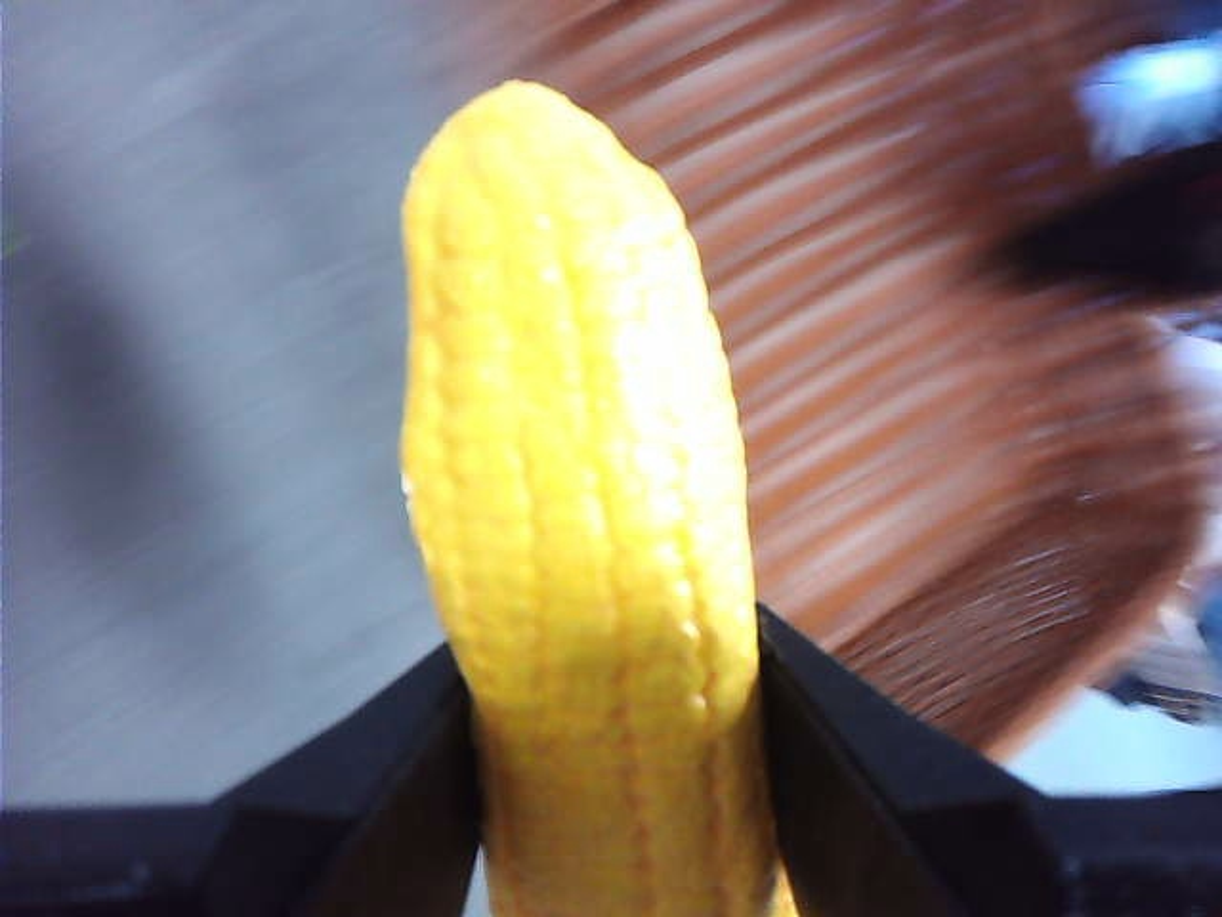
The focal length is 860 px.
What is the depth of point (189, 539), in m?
0.315
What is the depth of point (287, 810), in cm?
7.8
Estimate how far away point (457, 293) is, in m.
0.093
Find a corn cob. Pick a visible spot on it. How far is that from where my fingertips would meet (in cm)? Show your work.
Where the fingertips would meet: pixel (624, 634), depth ≈ 13.3 cm
Corn cob: pixel (573, 518), depth ≈ 9.3 cm
Forward = object depth - fingertip depth = 9.3 - 13.3 = -4.0 cm
Right of the fingertips ≈ -0.5 cm
Down from the fingertips ≈ -2.1 cm
Total distance = sqrt(forward^2 + right^2 + down^2) = sqrt((-4.0)^2 + (-0.5)^2 + (-2.1)^2) = 4.5 cm
